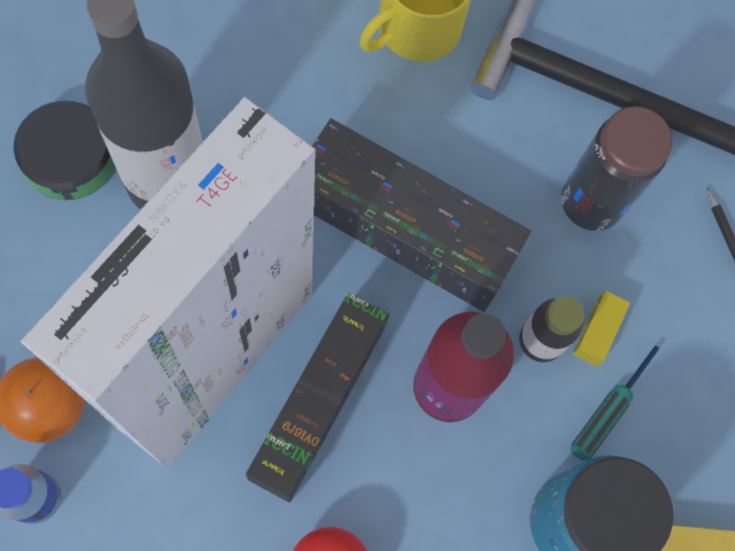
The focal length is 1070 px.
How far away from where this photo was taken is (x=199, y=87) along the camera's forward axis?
100.7 cm

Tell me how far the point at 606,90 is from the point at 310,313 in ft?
1.158

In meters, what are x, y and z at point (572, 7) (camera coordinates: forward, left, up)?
(1.056, -0.204, 0.267)

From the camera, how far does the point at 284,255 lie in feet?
2.475

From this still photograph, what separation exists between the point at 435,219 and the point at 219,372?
23.0cm

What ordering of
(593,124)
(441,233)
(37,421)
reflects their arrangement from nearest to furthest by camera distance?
(37,421), (441,233), (593,124)

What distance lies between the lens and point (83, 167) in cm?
94.1

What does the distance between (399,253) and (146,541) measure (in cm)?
32.3

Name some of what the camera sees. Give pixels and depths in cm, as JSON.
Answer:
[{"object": "bottle", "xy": [24, 494], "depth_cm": 80.9}, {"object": "jar", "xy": [603, 509], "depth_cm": 78.9}, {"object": "mug", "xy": [416, 28], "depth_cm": 97.1}]

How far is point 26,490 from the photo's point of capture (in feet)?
2.656

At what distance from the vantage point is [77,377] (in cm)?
59.2

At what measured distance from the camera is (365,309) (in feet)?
2.959

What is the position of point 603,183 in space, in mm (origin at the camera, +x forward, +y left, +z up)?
(886, -197, 77)

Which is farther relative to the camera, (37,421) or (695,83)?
(695,83)

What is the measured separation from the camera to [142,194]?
0.917 m

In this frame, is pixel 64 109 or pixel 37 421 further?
pixel 64 109

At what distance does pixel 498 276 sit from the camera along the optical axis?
906mm

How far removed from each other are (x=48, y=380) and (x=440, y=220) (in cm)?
34.8
